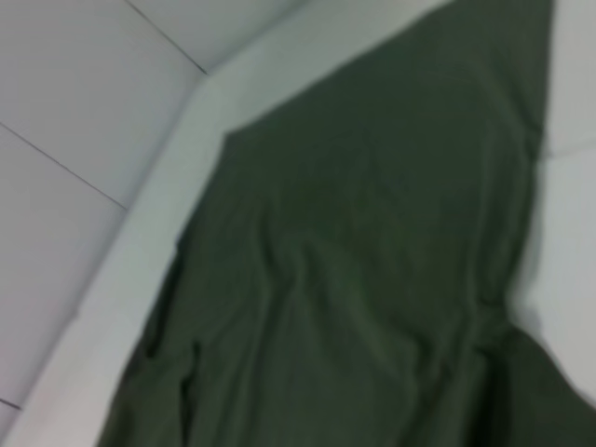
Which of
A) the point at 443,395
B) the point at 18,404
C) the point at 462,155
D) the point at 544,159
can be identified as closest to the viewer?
the point at 443,395

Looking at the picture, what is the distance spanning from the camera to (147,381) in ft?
2.010

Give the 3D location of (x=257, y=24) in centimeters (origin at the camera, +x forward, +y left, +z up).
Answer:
(111.0, 8.9, 39.4)

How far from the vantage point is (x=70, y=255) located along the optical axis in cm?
100.7

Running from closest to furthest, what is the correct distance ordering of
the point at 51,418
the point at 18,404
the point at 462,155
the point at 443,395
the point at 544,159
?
the point at 443,395
the point at 544,159
the point at 462,155
the point at 51,418
the point at 18,404

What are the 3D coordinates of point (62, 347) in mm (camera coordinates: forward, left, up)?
(912, 384, -195)

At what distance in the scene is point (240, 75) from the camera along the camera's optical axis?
106.3 centimetres

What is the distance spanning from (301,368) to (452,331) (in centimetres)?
13.8

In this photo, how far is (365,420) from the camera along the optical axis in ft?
1.236

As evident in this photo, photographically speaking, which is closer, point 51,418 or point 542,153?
point 542,153

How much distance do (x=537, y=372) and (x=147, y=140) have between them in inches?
39.37

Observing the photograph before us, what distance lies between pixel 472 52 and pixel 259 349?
1.127ft

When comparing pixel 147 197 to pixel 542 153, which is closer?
pixel 542 153

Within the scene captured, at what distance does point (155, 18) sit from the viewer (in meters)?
1.174

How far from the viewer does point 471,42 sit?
554 millimetres

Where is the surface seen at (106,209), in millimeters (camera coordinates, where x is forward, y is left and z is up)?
(1075, 372, 31)

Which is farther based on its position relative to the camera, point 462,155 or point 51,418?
point 51,418

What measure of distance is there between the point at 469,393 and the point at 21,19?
101.8 cm

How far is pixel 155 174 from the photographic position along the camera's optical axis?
1097 millimetres

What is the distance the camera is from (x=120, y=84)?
1.142 meters

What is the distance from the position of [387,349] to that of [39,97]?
2.858 feet

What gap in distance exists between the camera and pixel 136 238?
959 mm

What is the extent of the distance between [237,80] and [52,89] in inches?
13.16
